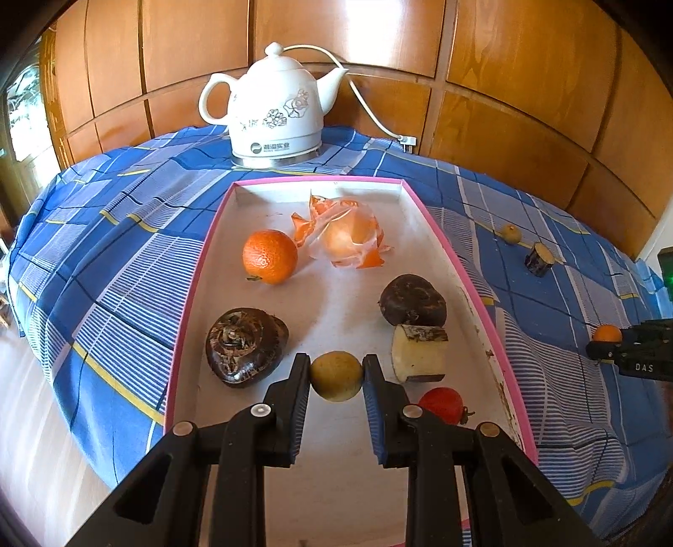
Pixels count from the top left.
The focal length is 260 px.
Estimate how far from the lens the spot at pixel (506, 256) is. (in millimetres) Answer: 249 mm.
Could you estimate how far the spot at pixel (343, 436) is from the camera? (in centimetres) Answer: 12.4 cm.
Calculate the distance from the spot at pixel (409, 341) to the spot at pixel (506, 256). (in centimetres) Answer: 21.2 cm.
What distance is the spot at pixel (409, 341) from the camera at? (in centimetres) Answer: 12.8 cm.
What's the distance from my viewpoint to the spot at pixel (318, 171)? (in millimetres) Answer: 313 mm.
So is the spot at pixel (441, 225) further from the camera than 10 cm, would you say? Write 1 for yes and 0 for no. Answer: 1
